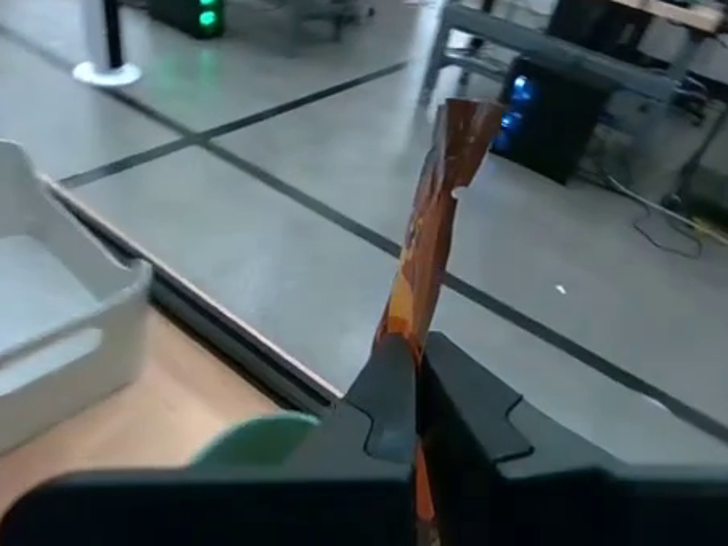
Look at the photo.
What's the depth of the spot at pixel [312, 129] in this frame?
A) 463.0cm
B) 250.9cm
B) 250.9cm
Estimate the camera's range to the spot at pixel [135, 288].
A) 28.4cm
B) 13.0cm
A) 28.4cm
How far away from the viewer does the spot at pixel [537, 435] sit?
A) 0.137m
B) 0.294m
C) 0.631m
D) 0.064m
D) 0.064m
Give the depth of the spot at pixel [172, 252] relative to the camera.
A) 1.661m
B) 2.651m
A) 1.661m
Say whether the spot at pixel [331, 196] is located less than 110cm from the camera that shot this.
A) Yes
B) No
B) No
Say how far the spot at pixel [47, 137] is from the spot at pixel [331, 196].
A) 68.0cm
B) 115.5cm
B) 115.5cm
